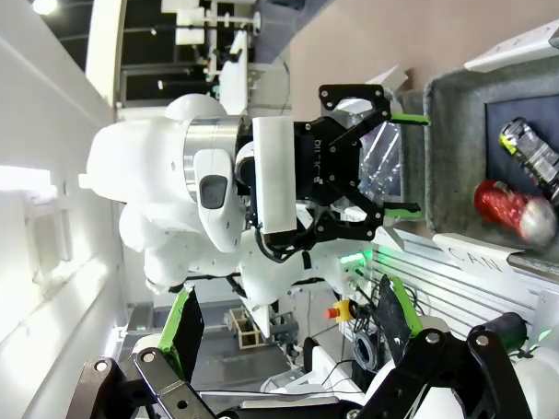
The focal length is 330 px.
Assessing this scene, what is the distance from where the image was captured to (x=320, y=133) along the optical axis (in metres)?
0.29

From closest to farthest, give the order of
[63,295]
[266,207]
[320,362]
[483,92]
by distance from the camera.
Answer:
[266,207] → [483,92] → [320,362] → [63,295]

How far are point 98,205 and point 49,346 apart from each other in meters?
2.71

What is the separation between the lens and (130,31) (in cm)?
533.7

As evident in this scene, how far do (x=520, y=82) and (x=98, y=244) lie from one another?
16.078 ft

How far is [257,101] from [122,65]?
3.72 meters

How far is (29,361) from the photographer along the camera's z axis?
68.86 inches

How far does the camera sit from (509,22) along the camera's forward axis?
33.6 centimetres

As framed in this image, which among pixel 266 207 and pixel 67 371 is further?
pixel 67 371

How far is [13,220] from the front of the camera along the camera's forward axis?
192.4 cm

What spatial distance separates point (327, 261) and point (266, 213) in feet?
2.80

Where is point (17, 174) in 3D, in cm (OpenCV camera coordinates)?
(-203.0, -27.8, 203.2)

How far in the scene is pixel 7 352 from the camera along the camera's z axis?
150.7 cm

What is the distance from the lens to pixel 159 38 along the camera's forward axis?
18.113 ft

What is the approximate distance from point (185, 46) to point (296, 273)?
597.9cm

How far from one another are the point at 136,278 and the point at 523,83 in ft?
20.76

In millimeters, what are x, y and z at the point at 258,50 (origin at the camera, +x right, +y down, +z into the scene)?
(-326, -2497, 4849)

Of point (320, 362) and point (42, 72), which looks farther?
point (42, 72)

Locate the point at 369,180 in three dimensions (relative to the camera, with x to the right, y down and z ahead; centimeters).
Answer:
(20.5, -6.7, 74.3)

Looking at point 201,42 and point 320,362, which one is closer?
point 320,362

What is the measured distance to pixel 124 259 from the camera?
18.358ft

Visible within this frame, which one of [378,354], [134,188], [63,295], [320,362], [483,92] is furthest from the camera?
[63,295]

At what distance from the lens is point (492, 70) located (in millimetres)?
329
